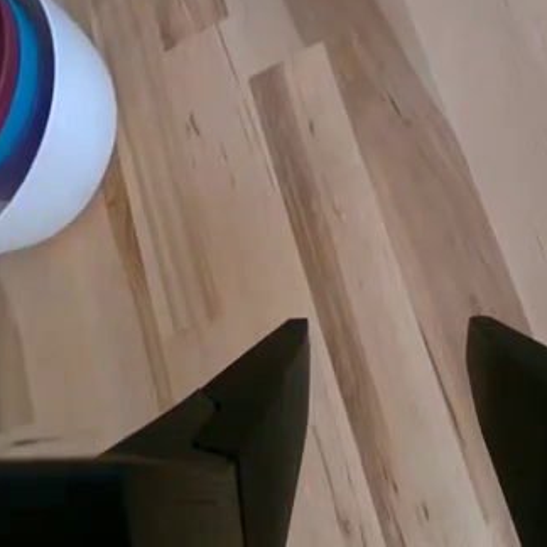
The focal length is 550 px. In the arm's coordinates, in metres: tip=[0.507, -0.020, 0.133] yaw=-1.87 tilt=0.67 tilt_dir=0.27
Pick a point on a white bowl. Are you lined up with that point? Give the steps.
White bowl: pixel (17, 223)
Going straight down, the gripper lands at: (499, 346)
Offset right in the image ≈ -0.226 m
Offset up in the image ≈ 0.059 m
Image right, in the arm's axes = (cos(yaw), sin(yaw)) = (cos(-1.87), sin(-1.87)) = (-0.295, -0.956)
Image up, in the arm's axes = (-sin(yaw), cos(yaw)) = (0.956, -0.295)
Move = offset right × image right + offset up × image up = -0.226 × (-0.295, -0.956) + 0.059 × (0.956, -0.295) = (0.123, 0.199) m
Target = tip + move = (0.507, -0.020) + (0.123, 0.199) = (0.630, 0.179) m
Distance to move = √(0.123² + 0.199²) = 0.234 m
Lined up (within 0.02 m)? 0.234 ≥ 0.02, so no
